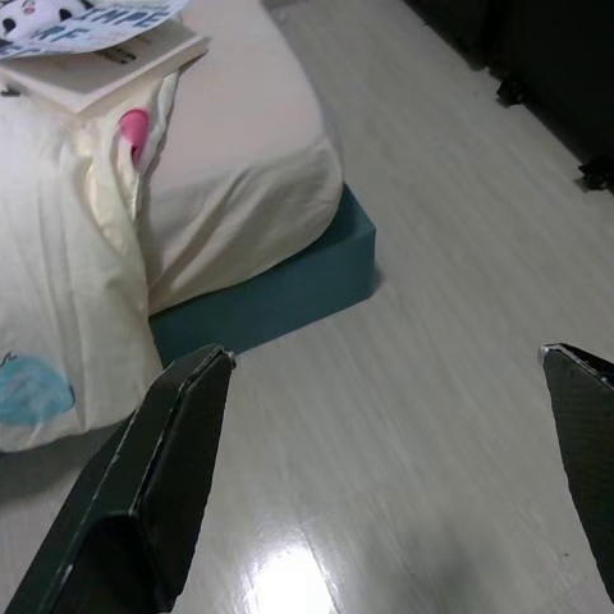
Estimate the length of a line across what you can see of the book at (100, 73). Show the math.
Physical span: about 21.1 cm
Edge pixels: (17, 91), (204, 52)
Span in pixels = sqrt((204 - 17)^2 + (91 - 52)^2) = 191 px
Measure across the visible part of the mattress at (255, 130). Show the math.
Physical span: about 33.1 cm
Edge pixels: (221, 287), (278, 31)
Span in pixels = sqrt((278 - 221)^2 + (287 - 31)^2) = 262 px
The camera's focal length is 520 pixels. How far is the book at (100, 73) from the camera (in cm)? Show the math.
Distance = focal length * physical span / span in pixels = 520 * 21.1 / 191 = 57.4 cm
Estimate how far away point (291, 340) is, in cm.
86.8
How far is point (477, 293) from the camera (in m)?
0.91
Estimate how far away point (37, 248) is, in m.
0.46
